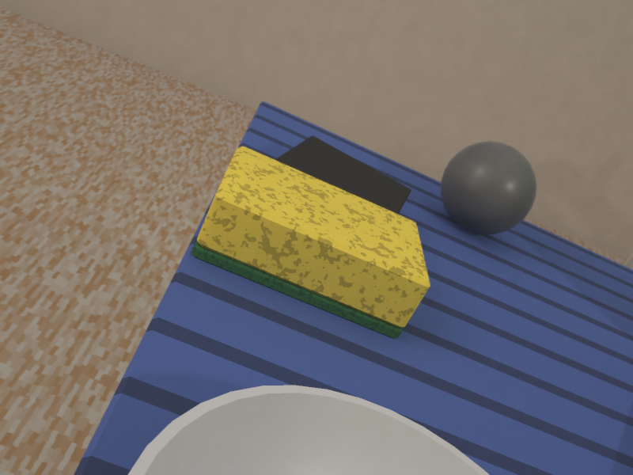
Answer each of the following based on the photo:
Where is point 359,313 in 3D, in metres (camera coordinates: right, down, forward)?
(0.020, 0.035, 0.303)

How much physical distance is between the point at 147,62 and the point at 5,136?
1051mm

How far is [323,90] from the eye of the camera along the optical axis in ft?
9.08

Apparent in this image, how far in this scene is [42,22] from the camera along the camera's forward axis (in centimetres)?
254.2

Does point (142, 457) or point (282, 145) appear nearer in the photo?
point (142, 457)

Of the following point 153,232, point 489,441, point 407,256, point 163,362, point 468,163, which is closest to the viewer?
point 163,362

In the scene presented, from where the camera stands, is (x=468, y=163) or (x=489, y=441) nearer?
(x=489, y=441)

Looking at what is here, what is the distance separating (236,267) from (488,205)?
21.8cm

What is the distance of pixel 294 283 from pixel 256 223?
33 mm

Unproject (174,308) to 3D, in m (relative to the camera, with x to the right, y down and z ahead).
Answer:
(-0.055, 0.027, 0.257)

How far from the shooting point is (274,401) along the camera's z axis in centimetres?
18.4

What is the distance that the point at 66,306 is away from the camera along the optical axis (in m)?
1.26

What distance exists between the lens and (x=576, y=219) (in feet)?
10.45

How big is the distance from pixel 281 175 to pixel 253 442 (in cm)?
16.9

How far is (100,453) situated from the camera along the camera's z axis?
187 millimetres

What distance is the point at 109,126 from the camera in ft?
6.64

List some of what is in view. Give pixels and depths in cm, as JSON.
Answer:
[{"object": "sponge", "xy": [314, 243], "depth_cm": 28.7}]

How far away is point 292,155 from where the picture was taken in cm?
38.6
